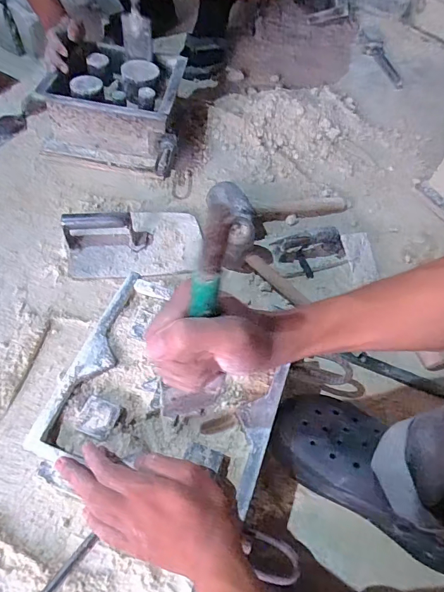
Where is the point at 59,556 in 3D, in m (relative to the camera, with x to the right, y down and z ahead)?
(-0.184, 0.295, 0.451)

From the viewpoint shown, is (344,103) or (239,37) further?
(239,37)

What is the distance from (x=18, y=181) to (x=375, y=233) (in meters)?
0.709

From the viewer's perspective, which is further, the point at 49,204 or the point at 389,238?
the point at 389,238

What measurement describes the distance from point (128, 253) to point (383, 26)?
1.170 metres

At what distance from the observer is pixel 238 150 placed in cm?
86.6

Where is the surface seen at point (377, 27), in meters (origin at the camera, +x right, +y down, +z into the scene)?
(0.484, -0.834, 1.237)

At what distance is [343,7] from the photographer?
115.3 centimetres

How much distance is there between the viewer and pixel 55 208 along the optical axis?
726 millimetres

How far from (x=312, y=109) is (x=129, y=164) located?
1.512 ft

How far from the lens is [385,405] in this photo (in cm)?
58.8

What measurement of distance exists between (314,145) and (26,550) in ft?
2.920

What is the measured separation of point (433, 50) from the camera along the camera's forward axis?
1.280 m

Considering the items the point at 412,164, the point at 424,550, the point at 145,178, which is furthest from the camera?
the point at 412,164

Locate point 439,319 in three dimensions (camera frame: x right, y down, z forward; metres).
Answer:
(0.166, 0.018, 0.304)

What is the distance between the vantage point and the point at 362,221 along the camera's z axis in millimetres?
829

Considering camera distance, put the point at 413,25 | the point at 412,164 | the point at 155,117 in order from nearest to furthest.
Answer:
the point at 155,117 → the point at 412,164 → the point at 413,25

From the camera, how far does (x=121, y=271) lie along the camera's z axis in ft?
2.171

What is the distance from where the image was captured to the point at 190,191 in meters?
0.790

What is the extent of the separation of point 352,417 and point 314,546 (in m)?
0.159

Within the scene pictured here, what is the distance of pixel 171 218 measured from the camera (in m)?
0.722

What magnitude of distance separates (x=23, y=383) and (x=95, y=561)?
0.246m

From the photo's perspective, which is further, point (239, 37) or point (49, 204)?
point (239, 37)
